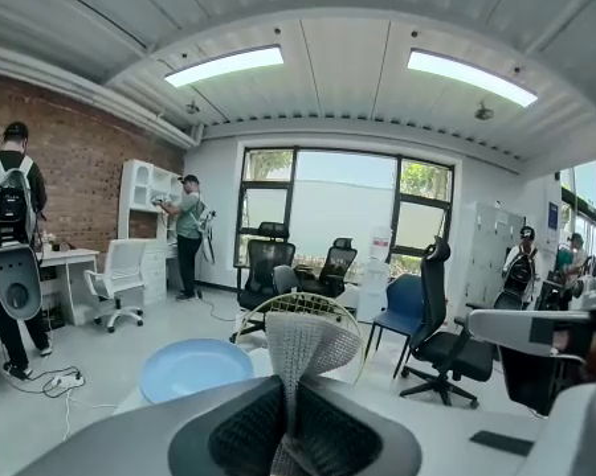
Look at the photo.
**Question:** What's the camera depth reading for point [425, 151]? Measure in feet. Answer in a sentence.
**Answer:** As far as I can tell, point [425, 151] is 8.7 feet from the camera.

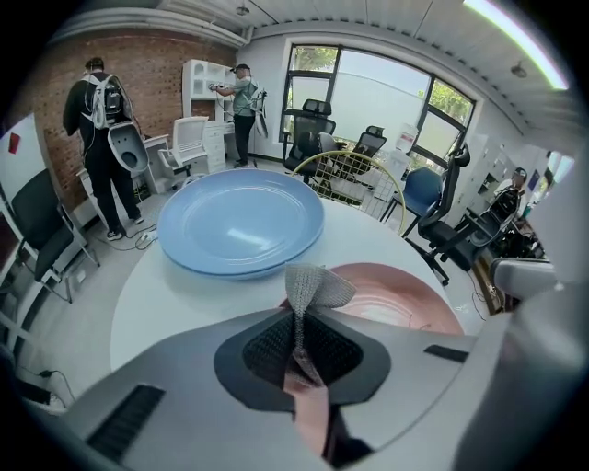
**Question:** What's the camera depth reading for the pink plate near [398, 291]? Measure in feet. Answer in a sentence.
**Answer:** As far as I can tell, the pink plate near [398, 291] is 0.5 feet from the camera.

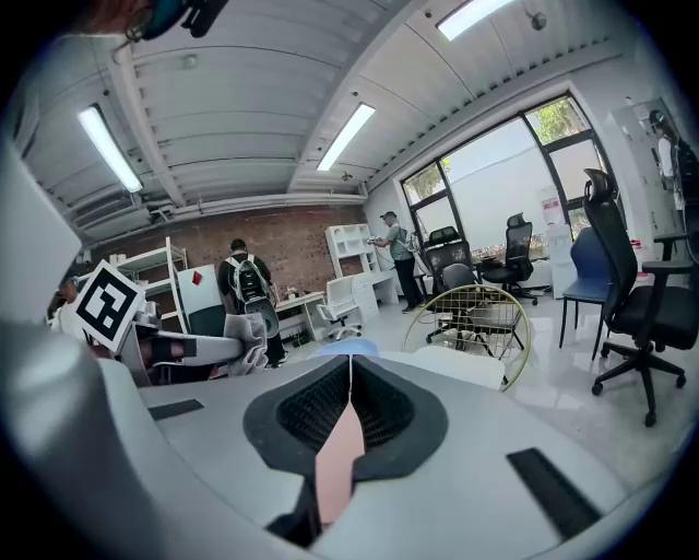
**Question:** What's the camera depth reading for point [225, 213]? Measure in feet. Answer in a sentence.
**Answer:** As far as I can tell, point [225, 213] is 8.0 feet from the camera.

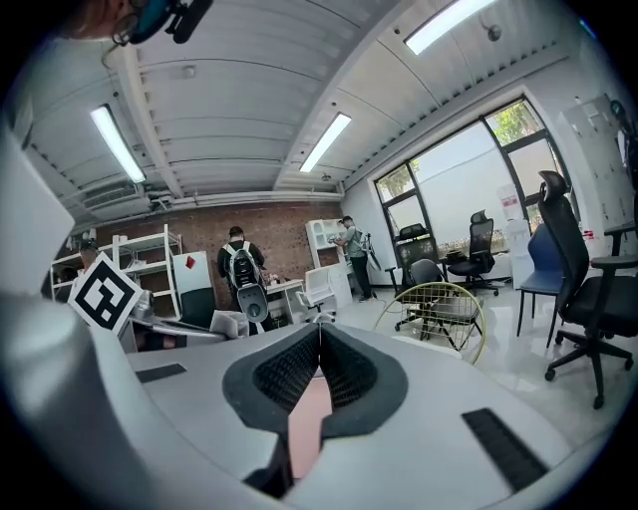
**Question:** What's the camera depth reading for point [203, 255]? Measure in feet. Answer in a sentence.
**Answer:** As far as I can tell, point [203, 255] is 6.4 feet from the camera.

